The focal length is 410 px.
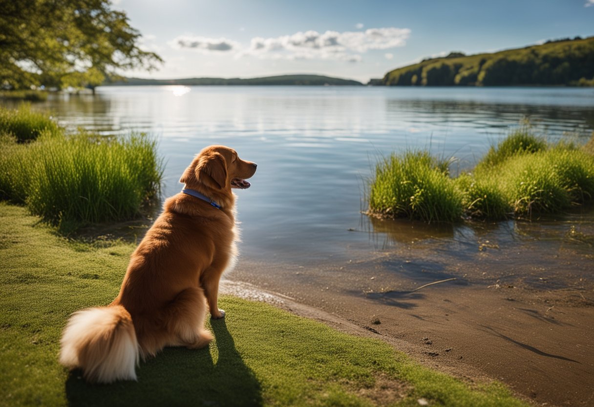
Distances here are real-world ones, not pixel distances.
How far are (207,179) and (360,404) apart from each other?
278 centimetres

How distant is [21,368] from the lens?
3.42m

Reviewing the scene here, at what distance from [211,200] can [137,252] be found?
104 centimetres

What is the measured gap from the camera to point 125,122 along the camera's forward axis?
113 ft

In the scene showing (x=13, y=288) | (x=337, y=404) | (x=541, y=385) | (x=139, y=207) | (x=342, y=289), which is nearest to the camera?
(x=337, y=404)

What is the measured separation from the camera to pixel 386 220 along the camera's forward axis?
1066 cm

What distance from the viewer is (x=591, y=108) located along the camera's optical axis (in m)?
46.7

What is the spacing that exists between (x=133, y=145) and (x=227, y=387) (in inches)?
372

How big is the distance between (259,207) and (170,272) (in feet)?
28.2

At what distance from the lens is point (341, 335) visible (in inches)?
182

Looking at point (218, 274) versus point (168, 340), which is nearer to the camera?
point (168, 340)

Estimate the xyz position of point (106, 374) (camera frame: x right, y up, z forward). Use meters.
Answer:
(-1.49, -1.34, 3.22)

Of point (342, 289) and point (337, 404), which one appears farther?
point (342, 289)

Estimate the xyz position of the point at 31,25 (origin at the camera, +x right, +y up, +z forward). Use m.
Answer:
(-11.02, 7.41, 17.12)

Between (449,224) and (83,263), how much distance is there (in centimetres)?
797

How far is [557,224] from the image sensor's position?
32.8 feet

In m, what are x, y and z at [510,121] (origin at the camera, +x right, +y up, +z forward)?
(16.99, 6.52, 32.81)

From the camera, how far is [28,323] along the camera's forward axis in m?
4.21

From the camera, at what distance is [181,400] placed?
3.17 m

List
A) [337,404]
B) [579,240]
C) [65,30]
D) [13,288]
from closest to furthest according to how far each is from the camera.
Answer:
1. [337,404]
2. [13,288]
3. [579,240]
4. [65,30]

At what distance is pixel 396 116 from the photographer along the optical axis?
41.9m

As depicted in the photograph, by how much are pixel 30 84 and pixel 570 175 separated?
2490cm

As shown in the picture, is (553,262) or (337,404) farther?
(553,262)
